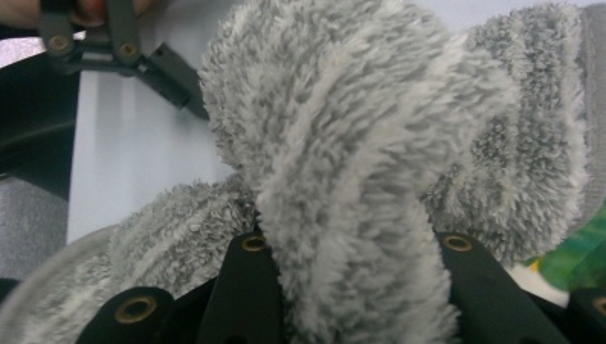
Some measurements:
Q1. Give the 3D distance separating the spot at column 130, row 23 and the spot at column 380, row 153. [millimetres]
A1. Approx. 122 mm

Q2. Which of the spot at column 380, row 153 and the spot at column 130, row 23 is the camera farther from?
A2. The spot at column 130, row 23

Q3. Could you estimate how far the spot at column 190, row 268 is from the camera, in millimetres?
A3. Approx. 89 mm

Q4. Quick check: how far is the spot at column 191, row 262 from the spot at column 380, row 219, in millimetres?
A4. Approx. 55 mm

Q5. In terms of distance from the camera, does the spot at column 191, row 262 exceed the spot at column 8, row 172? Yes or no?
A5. No

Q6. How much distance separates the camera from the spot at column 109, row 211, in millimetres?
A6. Approx. 154 mm

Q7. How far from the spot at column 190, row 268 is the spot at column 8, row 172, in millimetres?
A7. Approx. 261 mm

